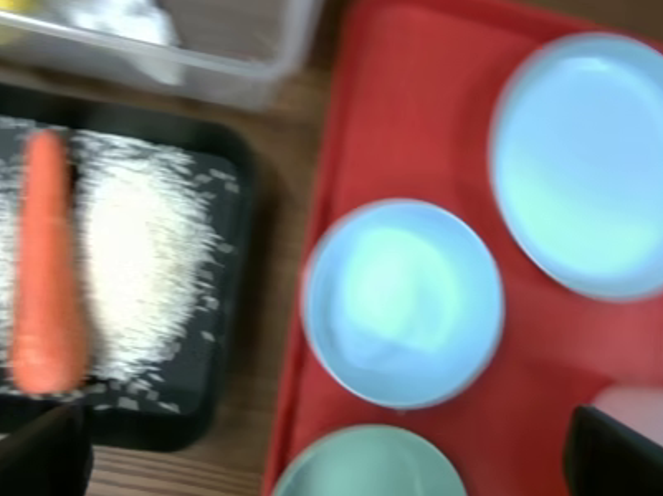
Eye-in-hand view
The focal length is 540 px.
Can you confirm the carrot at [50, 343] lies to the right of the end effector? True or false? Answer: false
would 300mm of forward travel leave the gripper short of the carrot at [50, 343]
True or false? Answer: false
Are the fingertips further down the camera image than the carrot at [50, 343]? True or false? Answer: true
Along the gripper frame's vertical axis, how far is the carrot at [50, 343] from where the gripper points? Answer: 101mm down
